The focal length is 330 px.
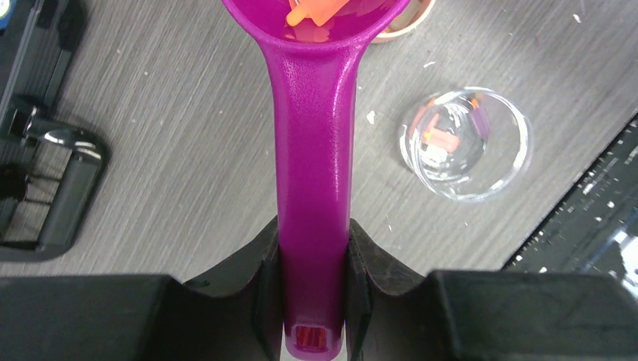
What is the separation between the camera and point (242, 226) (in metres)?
0.309

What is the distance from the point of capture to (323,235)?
101 millimetres

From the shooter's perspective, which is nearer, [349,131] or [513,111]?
[349,131]

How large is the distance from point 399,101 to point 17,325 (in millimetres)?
283

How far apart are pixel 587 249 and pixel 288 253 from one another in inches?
13.59

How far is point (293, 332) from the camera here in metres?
0.113

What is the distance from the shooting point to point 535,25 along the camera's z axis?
267mm

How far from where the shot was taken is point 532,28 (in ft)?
0.879

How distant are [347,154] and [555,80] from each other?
28.0 centimetres

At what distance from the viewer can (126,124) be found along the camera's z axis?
0.287m

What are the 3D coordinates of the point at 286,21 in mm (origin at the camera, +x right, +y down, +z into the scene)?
(-8, -42, 84)

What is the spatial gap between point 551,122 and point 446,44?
118 millimetres

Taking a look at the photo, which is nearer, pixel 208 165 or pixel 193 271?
pixel 208 165

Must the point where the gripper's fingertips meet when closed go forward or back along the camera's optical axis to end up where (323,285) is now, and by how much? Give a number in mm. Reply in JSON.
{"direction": "back", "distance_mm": 43}

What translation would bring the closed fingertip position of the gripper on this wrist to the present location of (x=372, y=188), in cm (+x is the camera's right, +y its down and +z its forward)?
(5.2, -1.3, 15.1)

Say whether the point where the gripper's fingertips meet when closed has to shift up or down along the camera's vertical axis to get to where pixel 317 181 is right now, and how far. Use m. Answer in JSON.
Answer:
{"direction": "up", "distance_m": 0.018}

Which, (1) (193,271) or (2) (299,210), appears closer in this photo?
(2) (299,210)

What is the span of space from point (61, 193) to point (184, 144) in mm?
111

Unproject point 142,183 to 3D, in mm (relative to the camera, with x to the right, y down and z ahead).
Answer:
(-163, 0, 299)

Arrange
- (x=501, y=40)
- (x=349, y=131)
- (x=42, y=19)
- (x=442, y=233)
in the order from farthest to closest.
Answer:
(x=442, y=233), (x=501, y=40), (x=42, y=19), (x=349, y=131)

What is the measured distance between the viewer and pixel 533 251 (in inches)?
12.40

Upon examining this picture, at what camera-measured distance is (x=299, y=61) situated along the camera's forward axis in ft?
0.273

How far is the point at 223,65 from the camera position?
0.275m

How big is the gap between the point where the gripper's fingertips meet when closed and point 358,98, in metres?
0.165

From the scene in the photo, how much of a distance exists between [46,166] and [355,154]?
0.882 feet

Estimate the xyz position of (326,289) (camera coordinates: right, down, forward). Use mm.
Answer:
(3, 35, 107)

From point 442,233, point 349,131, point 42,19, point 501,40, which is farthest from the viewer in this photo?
point 442,233
